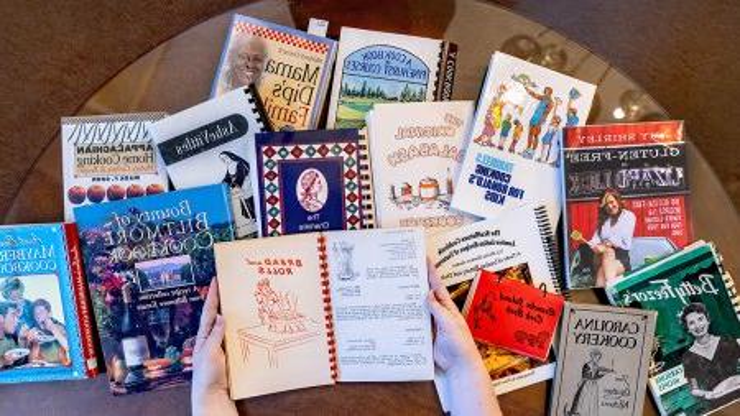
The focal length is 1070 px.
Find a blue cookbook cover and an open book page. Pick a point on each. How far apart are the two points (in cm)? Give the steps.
Blue cookbook cover: at (152, 280), depth ≈ 150.9 cm
Open book page: at (273, 314), depth ≈ 150.5 cm
Offset in the image plane ≈ 17.8 cm
Depth offset = 150.9 - 150.5 = 0.4 cm
Straight-line distance = sqrt(offset in the image plane^2 + depth offset^2) = sqrt(17.8^2 + 0.4^2) = 17.8 cm
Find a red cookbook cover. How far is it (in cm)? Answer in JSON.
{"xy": [624, 199], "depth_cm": 151.9}
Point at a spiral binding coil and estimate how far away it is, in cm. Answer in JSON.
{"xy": [328, 308], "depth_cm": 151.4}
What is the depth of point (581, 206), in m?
1.52
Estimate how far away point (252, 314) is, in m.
1.50
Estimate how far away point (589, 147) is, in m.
1.52
